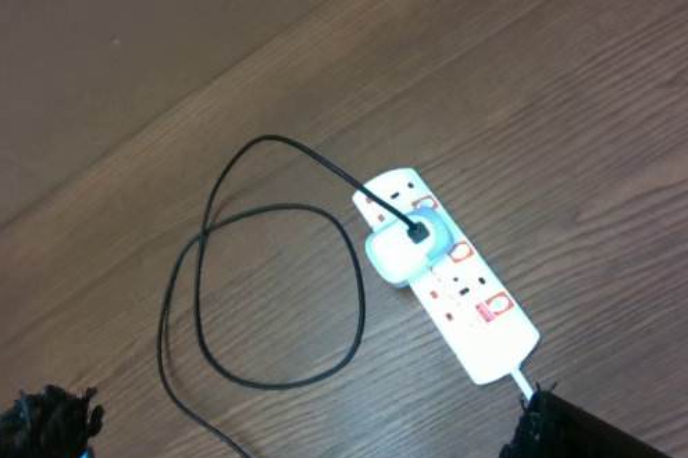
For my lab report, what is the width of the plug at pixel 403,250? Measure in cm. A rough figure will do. 5
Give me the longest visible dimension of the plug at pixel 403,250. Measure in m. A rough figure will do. 0.07
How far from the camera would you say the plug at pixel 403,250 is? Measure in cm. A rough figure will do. 37
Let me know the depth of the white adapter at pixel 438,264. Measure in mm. 390
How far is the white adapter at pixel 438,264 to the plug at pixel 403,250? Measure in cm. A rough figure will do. 4
